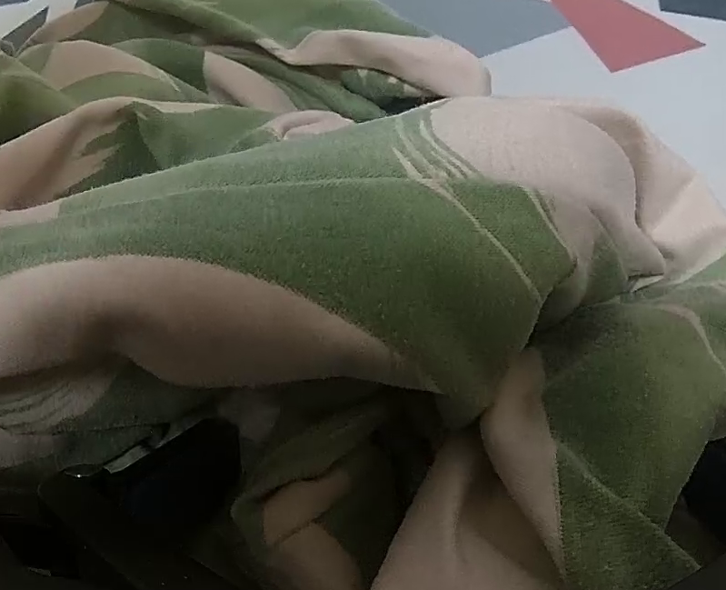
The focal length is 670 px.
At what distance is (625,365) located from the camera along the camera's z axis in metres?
0.091

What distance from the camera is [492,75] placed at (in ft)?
0.866

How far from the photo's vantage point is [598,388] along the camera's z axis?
90 mm

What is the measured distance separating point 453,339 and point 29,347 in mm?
54

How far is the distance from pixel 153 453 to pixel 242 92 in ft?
0.358

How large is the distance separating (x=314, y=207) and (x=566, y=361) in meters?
0.041

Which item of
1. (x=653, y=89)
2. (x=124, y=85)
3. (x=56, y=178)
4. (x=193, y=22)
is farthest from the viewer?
(x=653, y=89)

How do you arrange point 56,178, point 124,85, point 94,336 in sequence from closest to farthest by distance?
1. point 94,336
2. point 56,178
3. point 124,85

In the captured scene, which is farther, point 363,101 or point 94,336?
point 363,101

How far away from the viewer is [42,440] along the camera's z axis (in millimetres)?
88

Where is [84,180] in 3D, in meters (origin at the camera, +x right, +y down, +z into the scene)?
(-0.057, -0.023, 0.130)

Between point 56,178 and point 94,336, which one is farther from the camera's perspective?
point 56,178

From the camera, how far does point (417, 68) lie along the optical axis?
166 mm

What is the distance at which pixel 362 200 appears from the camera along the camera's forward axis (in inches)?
3.32

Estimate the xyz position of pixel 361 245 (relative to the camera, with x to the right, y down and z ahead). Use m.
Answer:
(0.000, -0.006, 0.082)

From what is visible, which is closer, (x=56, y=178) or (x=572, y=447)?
(x=572, y=447)

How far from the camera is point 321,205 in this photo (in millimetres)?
84

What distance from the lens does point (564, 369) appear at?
0.301ft

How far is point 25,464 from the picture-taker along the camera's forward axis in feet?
0.290

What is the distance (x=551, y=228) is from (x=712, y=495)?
0.171 ft

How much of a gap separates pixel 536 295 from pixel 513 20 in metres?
0.246

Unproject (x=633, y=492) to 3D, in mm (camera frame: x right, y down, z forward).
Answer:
(36, 28, 86)

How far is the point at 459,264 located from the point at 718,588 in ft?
0.158
